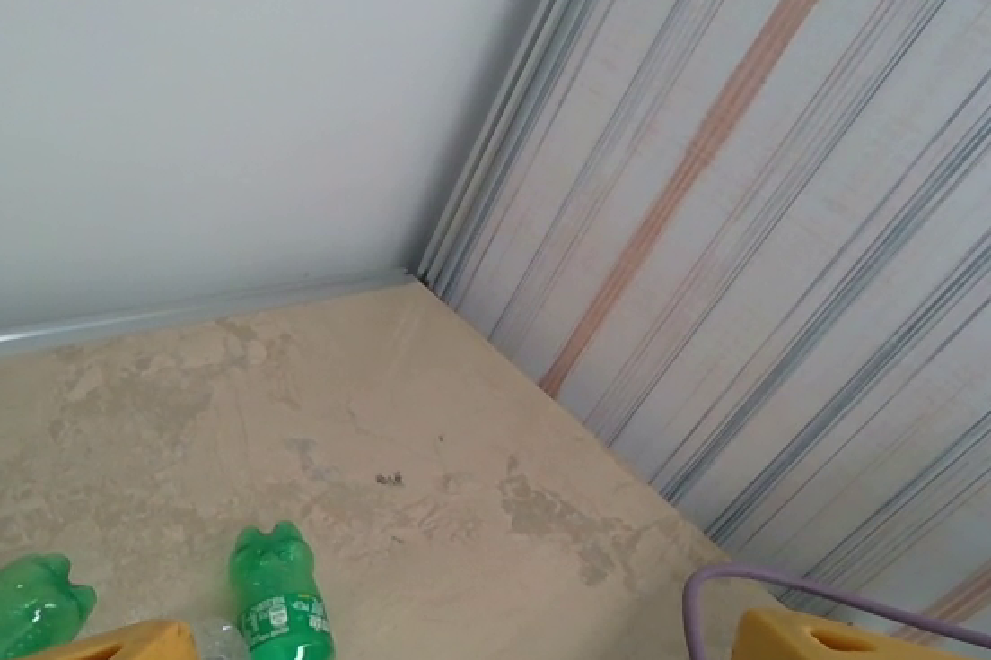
Which way do we move the green bottle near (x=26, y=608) to line it up with the gripper, right or left in the photo?
[1] right
[2] left
[1] right

Which sideways direction, as seen in the image, moves the gripper away from the green lime label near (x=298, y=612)?
[1] left
[2] right
[2] right

Would the fingertips stop short of the green lime label with the gripper advancing 200 millimetres?
[1] No
[2] Yes
[2] Yes

Will the fingertips go beyond the green bottle if the gripper is pushed forward 590 millimetres?
[1] Yes
[2] No
[1] Yes

